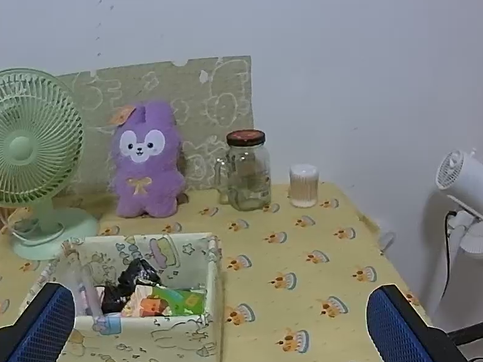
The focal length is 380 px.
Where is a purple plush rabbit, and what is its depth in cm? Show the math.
Position in the image: (149, 181)
Edges: (146, 103), (149, 215)
Size in the image = √((149 − 146)² + (215 − 103)²) = 112 px
True size ≈ 21.9 cm
Distance from the camera = focal length × true size / size in the image = 380 × 21.9 / 112 = 74.3 cm
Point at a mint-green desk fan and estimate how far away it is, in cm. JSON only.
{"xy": [16, 129], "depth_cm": 47.7}
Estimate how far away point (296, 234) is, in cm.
61.6
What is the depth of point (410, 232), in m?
0.884
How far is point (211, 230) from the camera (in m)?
0.652
